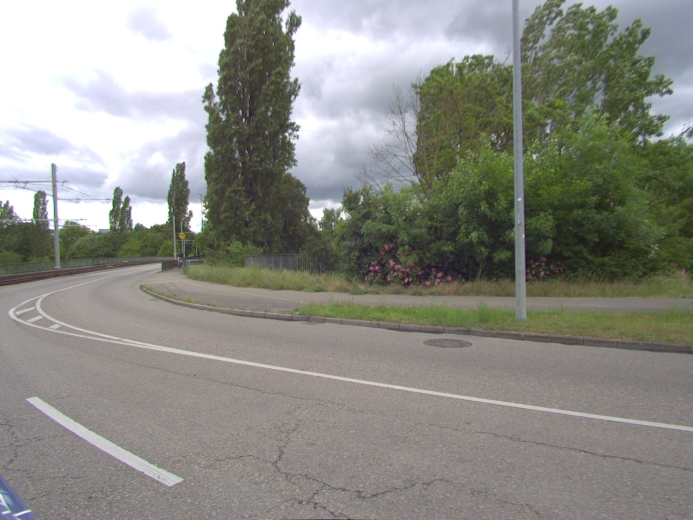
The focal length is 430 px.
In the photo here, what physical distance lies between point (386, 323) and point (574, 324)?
375 centimetres

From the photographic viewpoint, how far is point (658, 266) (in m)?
18.1

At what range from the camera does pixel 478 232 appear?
1449 centimetres

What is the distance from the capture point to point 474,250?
1587 centimetres

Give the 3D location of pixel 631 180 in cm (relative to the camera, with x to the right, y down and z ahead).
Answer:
(968, -263, 1506)

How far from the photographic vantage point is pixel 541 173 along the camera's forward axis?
47.3 feet

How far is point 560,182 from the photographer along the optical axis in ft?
51.5

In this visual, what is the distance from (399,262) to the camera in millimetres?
16772

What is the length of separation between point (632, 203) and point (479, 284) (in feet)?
17.7

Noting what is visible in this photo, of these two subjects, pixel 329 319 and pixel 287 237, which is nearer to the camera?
pixel 329 319

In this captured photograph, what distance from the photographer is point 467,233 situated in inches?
615

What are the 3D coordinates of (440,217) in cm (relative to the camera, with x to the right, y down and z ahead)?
(334, -147, 1555)

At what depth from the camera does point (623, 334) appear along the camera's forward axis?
785 centimetres

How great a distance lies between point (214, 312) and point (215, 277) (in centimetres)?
1119

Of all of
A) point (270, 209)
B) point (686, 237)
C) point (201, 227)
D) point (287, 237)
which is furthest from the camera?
point (201, 227)

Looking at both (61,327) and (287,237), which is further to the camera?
(287,237)

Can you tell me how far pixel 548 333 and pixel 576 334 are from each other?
0.46 meters

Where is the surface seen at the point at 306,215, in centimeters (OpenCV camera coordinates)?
(-391, -416, 4116)

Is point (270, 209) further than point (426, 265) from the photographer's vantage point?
Yes

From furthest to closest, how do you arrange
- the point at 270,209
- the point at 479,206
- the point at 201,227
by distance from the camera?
the point at 201,227
the point at 270,209
the point at 479,206

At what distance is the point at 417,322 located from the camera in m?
9.67

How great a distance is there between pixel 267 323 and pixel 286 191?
92.8 ft

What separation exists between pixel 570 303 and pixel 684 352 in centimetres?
504
